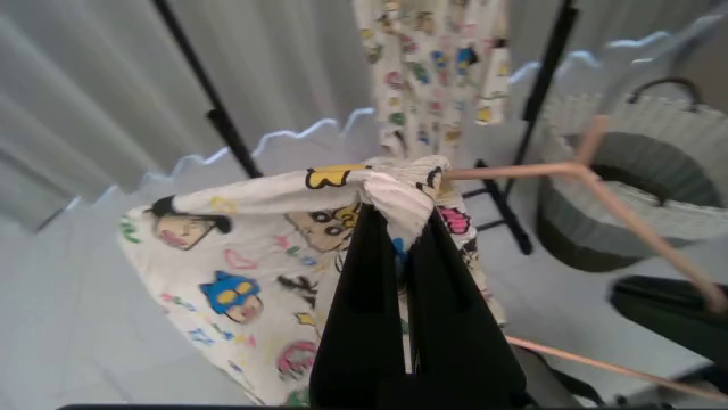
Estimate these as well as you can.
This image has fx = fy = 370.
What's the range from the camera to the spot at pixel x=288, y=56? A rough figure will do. 129cm
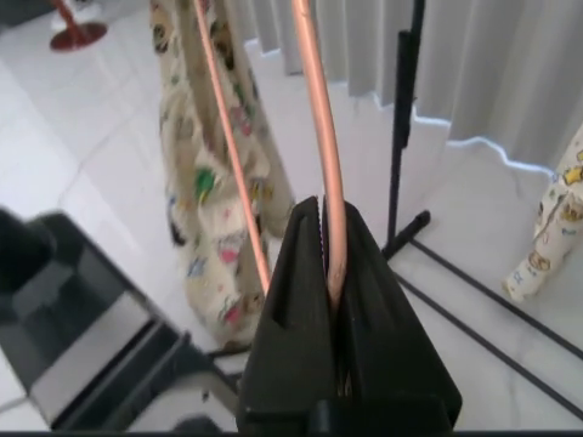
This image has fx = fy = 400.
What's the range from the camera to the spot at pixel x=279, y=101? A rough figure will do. 187cm
